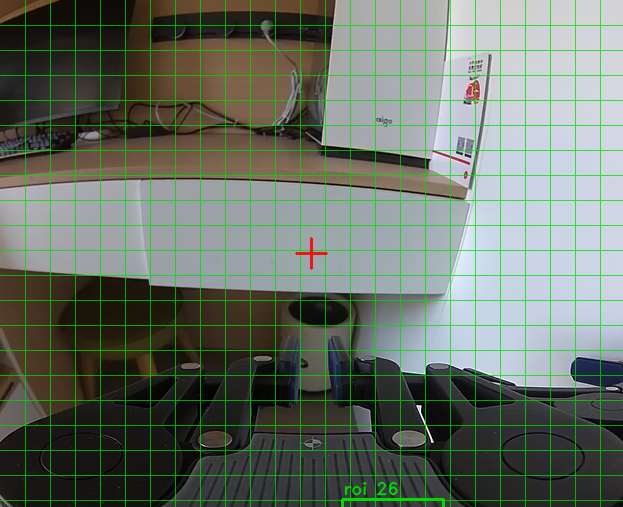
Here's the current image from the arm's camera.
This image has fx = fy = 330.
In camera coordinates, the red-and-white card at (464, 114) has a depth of 16.6 inches.
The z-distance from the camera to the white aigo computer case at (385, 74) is 18.9 inches.
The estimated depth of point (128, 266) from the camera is 16.9 inches.
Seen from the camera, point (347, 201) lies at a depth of 16.7 inches.
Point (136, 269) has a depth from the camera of 17.1 inches.
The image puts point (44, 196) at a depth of 14.3 inches.
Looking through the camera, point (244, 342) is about 46.2 inches away.
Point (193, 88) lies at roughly 31.9 inches from the camera.
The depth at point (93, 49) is 24.3 inches.
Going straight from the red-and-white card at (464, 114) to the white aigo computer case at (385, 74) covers 6.0 inches.
